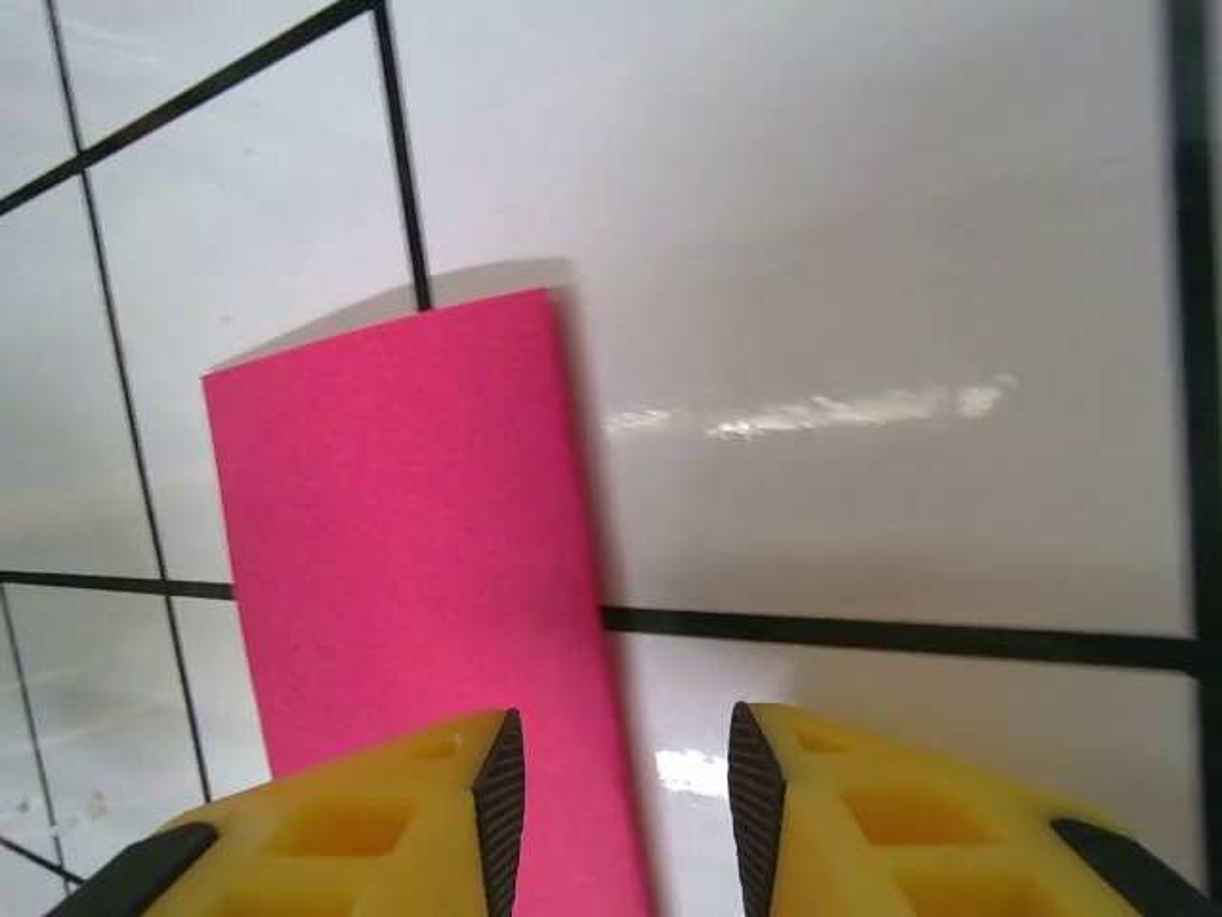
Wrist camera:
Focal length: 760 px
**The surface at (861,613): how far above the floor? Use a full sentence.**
The surface at (861,613) is 0.0 cm above the floor.

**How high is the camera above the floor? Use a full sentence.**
The lens's height over the floor is 9.1 cm.

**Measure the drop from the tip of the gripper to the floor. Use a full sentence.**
The tool tip's height over the floor is 1.8 cm.

